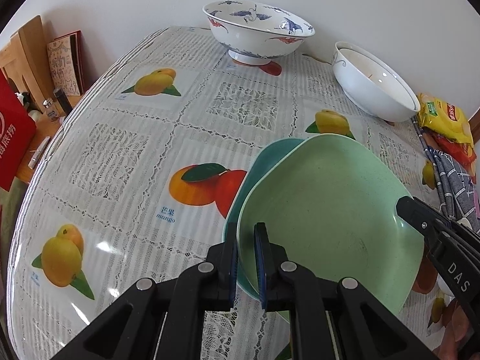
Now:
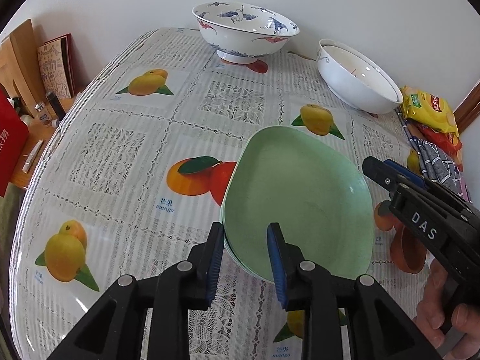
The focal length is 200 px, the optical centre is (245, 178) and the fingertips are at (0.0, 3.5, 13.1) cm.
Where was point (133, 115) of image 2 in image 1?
[137, 117]
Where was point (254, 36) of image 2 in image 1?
[268, 36]
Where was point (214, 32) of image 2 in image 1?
[225, 30]
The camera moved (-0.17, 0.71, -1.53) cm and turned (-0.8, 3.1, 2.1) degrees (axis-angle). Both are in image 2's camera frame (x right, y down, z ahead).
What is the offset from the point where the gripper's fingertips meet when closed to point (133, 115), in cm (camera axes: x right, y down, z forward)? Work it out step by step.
In image 1: (137, 117)
Lens distortion: too large to triangulate
Depth by eye ≈ 20.7 cm
Right of the camera ≈ -13.6 cm
Down from the camera ≈ -7.7 cm
Offset = (right, down, depth) - fingertips = (-13.6, -7.7, 20.7) - (0.0, 3.5, 13.1) = (-13.6, -11.2, 7.6) cm
Between the fingers? no
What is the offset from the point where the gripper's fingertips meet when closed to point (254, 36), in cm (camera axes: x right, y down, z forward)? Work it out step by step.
In image 1: (268, 36)
Lens distortion: too large to triangulate
Depth by eye ≈ 21.8 cm
Right of the camera ≈ 1.3 cm
Down from the camera ≈ -19.1 cm
Offset = (right, down, depth) - fingertips = (1.3, -19.1, 21.8) - (0.0, 3.5, 13.1) = (1.3, -22.6, 8.7) cm
Between the fingers? no
